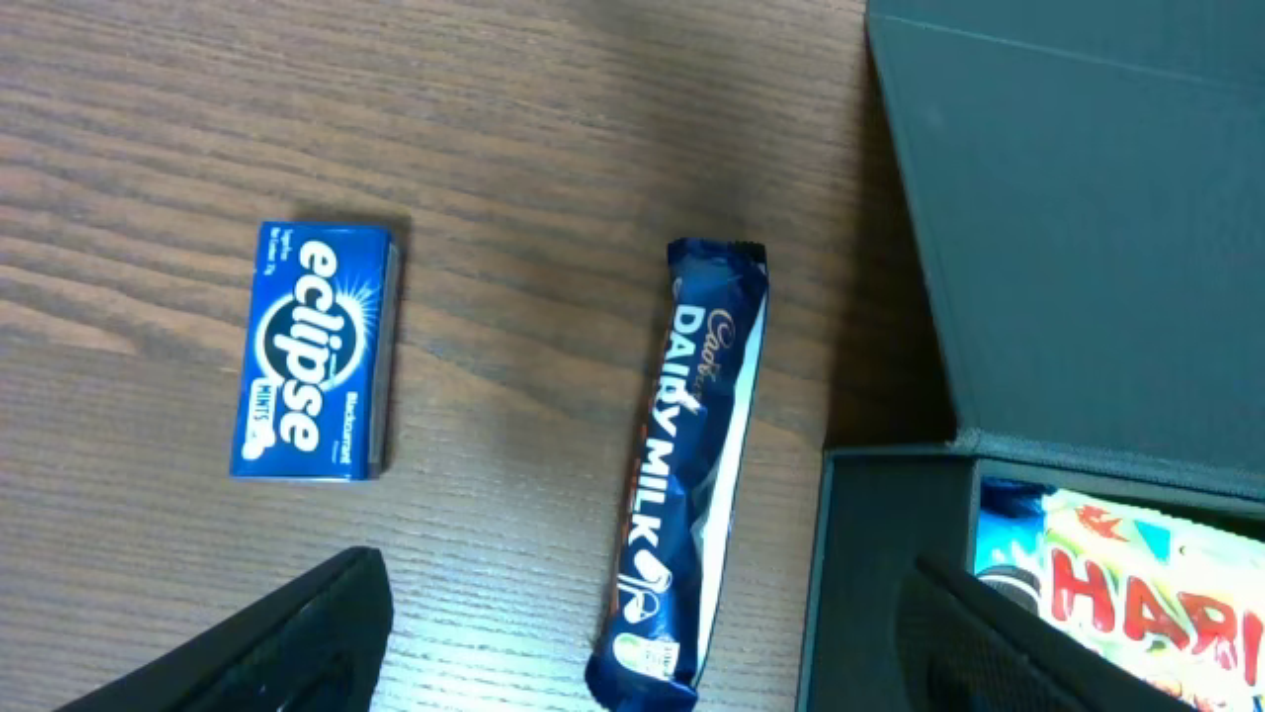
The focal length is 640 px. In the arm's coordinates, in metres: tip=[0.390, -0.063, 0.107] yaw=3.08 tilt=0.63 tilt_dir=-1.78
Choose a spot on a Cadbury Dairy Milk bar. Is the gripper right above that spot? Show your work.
Cadbury Dairy Milk bar: pixel (692, 497)
Spot straight below the gripper: (594, 517)
Offset right in the image ≈ 0.028 m
Offset up in the image ≈ 0.008 m
Image right, in the arm's axes = (cos(yaw), sin(yaw)) = (cos(3.08), sin(3.08)) = (-0.998, 0.062)
Image up, in the arm's axes = (-sin(yaw), cos(yaw)) = (-0.062, -0.998)
Move = offset right * image right + offset up * image up = 0.028 * (-0.998, 0.062) + 0.008 * (-0.062, -0.998) = (-0.028, -0.006) m
Goal = tip + move = (0.390, -0.063) + (-0.028, -0.006) = (0.362, -0.069) m
Distance to move = sqrt((-0.028)^2 + (-0.006)^2) = 0.029 m
Lined up (within 0.02 m)? 0.029 >= 0.02, so no
